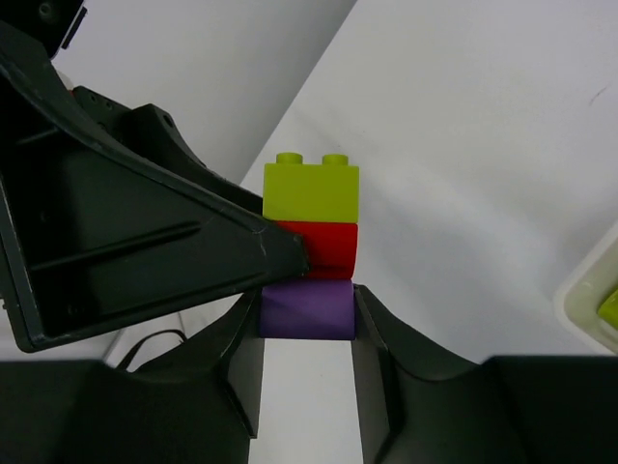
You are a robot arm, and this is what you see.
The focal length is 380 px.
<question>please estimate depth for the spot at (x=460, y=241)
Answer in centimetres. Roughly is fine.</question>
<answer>Around 31 cm</answer>
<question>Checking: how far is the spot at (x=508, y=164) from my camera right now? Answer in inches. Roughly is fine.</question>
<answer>Around 12 in</answer>
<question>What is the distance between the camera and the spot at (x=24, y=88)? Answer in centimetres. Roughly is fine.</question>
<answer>Around 11 cm</answer>
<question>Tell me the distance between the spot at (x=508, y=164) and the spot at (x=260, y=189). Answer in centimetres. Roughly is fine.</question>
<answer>Around 33 cm</answer>
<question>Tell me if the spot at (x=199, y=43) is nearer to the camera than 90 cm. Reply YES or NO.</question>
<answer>YES</answer>
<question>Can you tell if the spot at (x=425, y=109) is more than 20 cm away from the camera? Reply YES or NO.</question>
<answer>YES</answer>
